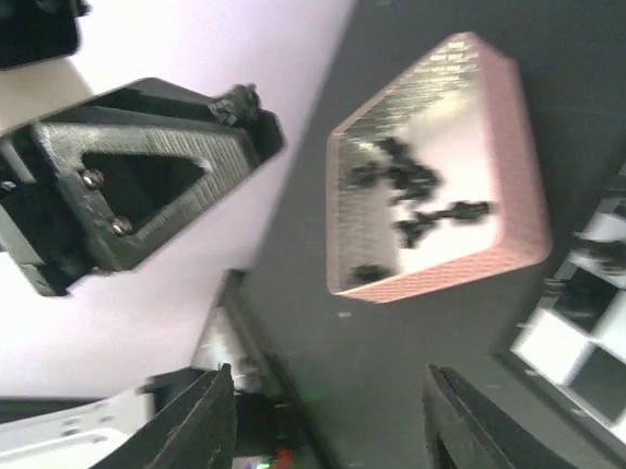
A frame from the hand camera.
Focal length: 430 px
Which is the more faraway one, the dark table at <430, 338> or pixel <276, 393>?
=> pixel <276, 393>
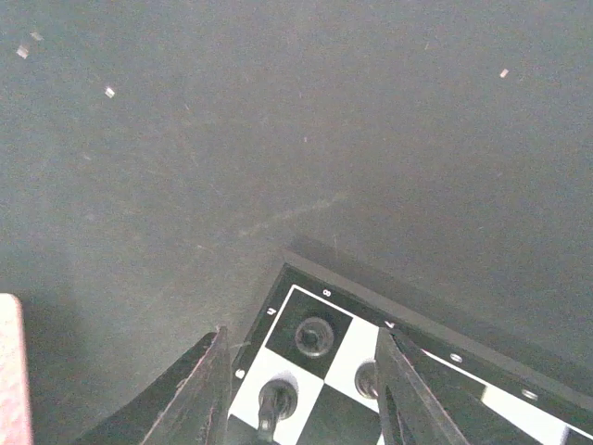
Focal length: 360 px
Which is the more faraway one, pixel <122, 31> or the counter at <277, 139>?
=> pixel <122, 31>
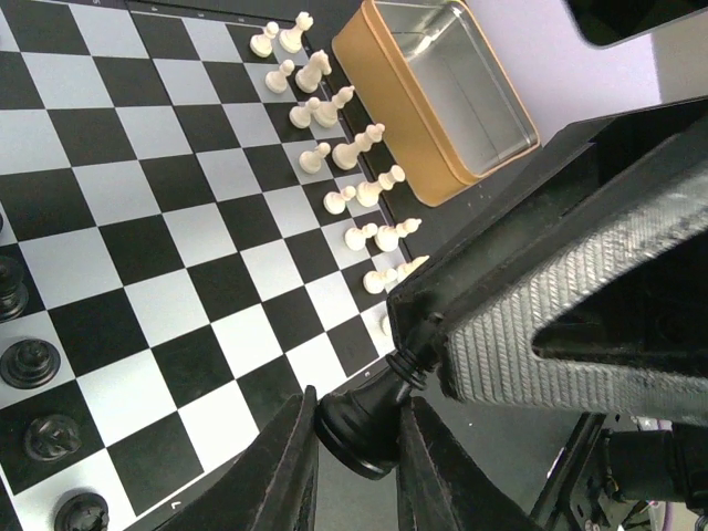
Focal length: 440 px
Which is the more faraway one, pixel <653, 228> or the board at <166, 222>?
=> the board at <166, 222>
